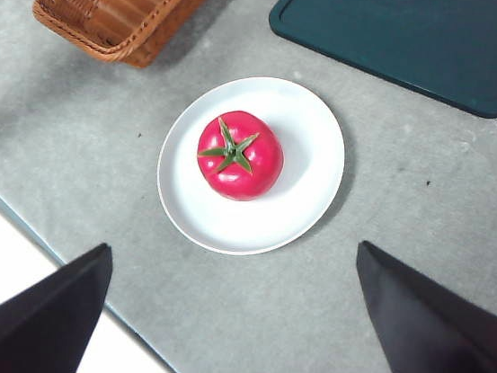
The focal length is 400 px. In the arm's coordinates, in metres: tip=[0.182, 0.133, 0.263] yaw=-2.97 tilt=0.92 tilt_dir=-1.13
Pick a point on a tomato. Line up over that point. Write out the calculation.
Tomato: pixel (240, 155)
Where the gripper would land: (330, 335)
Gap right in the image ≈ -0.052 m
Gap up in the image ≈ 0.132 m
Image right, in the arm's axes = (cos(yaw), sin(yaw)) = (cos(-2.97), sin(-2.97)) = (-0.985, -0.171)
Image up, in the arm's axes = (-sin(yaw), cos(yaw)) = (0.171, -0.985)
Move = gap right × image right + gap up × image up = -0.052 × (-0.985, -0.171) + 0.132 × (0.171, -0.985) = (0.074, -0.121) m
New position = tip + move = (0.182, 0.133) + (0.074, -0.121) = (0.256, 0.012) m
Distance to move = √(0.074² + (-0.121)²) = 0.142 m
Already lined up (within 0.02 m)? 0.142 ≥ 0.02, so no
